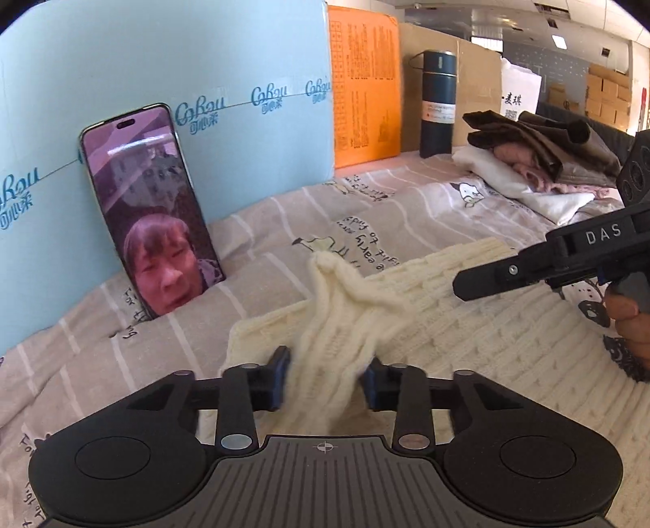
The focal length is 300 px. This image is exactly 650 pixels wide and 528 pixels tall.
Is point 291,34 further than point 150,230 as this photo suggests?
Yes

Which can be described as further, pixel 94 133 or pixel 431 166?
pixel 431 166

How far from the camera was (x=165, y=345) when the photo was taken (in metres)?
0.176

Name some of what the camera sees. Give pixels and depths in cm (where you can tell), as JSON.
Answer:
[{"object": "orange sheet", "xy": [366, 85], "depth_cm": 43.2}, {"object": "phone", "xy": [150, 211], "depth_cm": 18.9}, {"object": "light blue box", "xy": [163, 81], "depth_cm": 17.6}, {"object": "dark blue flask", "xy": [439, 106], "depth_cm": 46.2}, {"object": "cream cable-knit sweater", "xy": [447, 345]}]

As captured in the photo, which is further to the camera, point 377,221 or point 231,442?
point 377,221

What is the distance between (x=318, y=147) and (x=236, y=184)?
0.141 meters

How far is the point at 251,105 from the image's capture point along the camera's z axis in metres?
0.259

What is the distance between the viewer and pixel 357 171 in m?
0.475

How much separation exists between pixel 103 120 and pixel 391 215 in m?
0.257

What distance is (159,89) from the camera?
0.581 ft

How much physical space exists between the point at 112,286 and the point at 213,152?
0.148 meters

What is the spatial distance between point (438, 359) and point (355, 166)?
0.427m

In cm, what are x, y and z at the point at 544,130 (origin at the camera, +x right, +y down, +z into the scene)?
(31.9, -21.8, 31.7)

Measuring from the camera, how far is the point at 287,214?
0.302m

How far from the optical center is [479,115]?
38.1 cm

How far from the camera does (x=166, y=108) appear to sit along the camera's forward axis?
0.586ft

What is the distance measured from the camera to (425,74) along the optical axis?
439 millimetres

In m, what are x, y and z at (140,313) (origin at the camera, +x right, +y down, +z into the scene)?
(-0.145, 0.026, 0.202)
